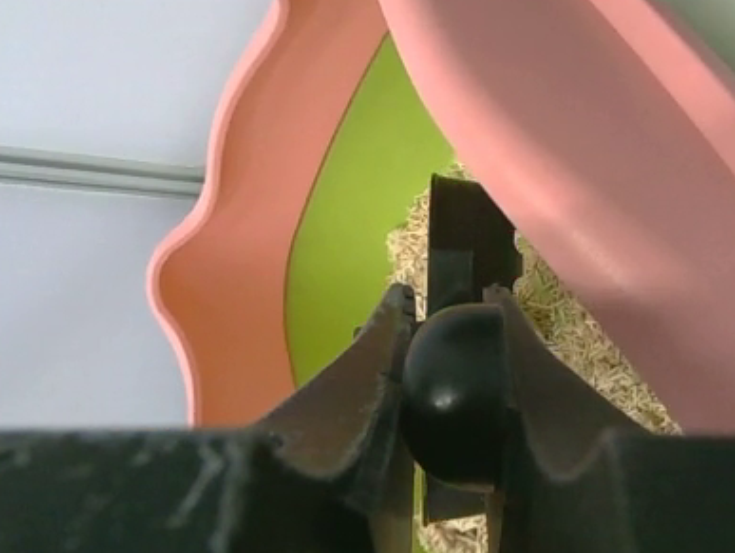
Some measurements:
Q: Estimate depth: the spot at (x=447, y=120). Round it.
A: 7 inches
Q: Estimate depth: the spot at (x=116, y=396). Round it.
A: 32 inches
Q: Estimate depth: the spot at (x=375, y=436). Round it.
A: 3 inches
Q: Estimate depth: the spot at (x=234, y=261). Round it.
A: 15 inches
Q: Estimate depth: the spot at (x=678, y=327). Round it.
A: 5 inches
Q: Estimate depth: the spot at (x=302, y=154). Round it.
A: 14 inches
